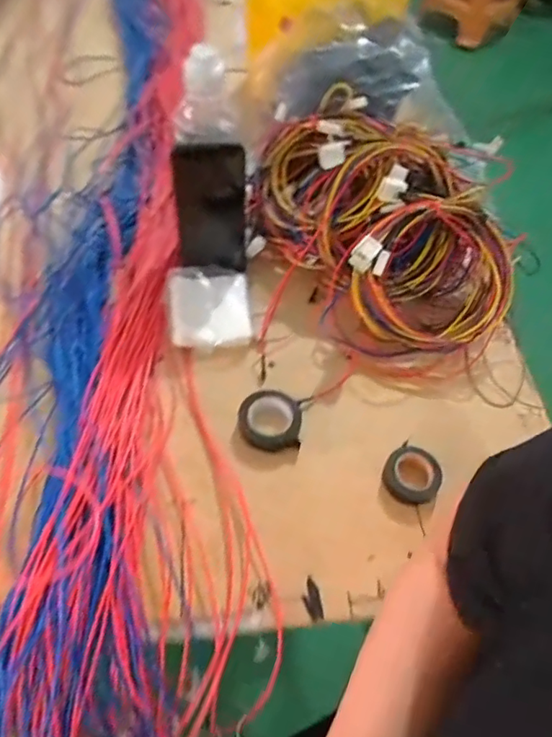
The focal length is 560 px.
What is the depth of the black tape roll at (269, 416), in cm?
56.0
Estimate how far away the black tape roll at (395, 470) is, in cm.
53.1
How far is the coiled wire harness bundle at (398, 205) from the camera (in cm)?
67.1
